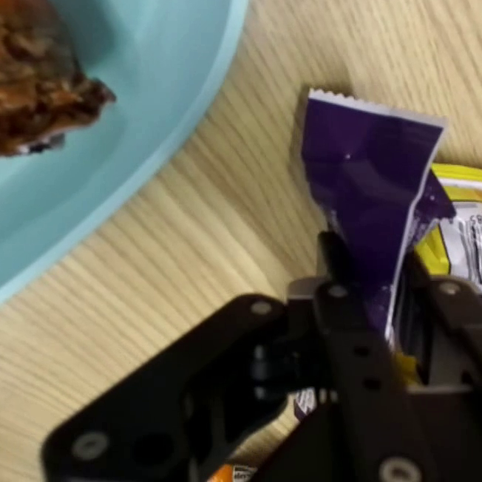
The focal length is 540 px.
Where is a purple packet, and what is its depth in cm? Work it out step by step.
Pixel: (380, 174)
Opposite edges: (369, 103), (392, 317)
Span in the image = sqrt((392 - 369)^2 + (317 - 103)^2) = 215 px
True span: about 5.8 cm
Distance = focal length * true span / span in the image = 540 * 5.8 / 215 = 14.6 cm
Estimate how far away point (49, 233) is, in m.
0.136
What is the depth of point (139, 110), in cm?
13.6
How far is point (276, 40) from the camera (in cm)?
15.2
